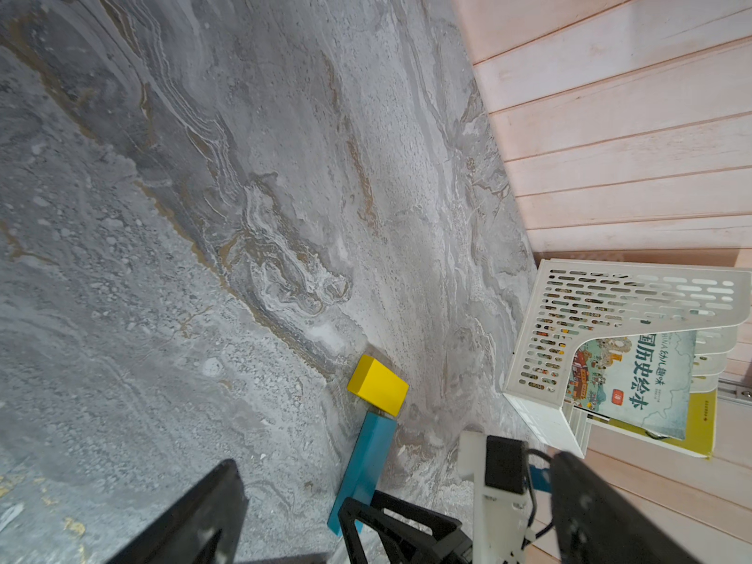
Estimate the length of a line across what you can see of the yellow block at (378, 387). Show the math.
Actual size ≈ 2.9 cm
Edges: (370, 402), (388, 370)
Apparent size = √((388 - 370)² + (402 - 370)²) = 37 px
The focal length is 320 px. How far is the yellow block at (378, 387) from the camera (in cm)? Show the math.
Distance = focal length · actual size / apparent size = 320 · 2.9 / 37 = 25.1 cm
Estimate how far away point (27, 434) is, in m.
0.129
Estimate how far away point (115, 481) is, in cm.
15.2
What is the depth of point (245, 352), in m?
0.195
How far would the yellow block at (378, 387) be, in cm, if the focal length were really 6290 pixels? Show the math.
Distance = focal length · actual size / apparent size = 6290 · 2.9 / 37 = 493.0 cm
